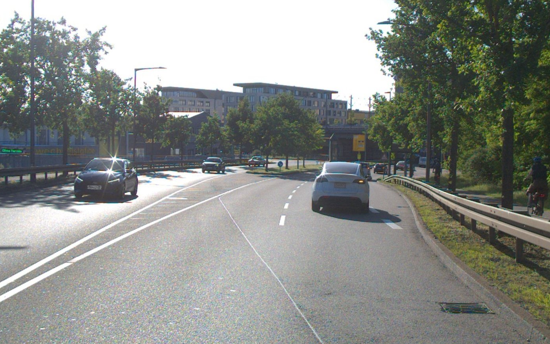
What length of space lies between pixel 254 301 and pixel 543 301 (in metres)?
3.13

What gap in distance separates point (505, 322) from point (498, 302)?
503mm

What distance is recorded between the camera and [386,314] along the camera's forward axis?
671 centimetres

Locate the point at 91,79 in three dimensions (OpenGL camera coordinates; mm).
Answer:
(-10667, 5139, -37179)

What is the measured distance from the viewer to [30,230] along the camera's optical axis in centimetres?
1361

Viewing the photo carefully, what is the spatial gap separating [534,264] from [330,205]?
10.9m

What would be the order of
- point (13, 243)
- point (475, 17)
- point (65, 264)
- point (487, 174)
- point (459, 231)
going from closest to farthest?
point (65, 264) → point (13, 243) → point (475, 17) → point (459, 231) → point (487, 174)

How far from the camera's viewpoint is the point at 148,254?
1068 centimetres

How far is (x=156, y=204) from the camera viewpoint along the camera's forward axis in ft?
72.4

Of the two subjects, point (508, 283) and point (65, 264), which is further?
point (65, 264)

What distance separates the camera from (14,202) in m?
20.6

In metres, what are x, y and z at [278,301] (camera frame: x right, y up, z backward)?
(0.04, -1.40, -7.27)

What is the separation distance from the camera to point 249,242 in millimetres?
12694

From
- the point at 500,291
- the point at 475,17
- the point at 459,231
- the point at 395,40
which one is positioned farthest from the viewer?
the point at 395,40

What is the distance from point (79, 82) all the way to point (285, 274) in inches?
1166

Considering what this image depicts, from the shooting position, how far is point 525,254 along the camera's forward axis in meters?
10.4

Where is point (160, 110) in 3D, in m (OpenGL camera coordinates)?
(-11.24, 5.77, -62.41)

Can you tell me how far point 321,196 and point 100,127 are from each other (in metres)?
31.5

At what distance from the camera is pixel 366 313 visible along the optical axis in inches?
263

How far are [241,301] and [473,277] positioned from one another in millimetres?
3156

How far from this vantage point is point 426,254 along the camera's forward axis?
11513 millimetres

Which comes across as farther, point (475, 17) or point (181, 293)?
point (475, 17)

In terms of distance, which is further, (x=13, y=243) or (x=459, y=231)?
(x=459, y=231)
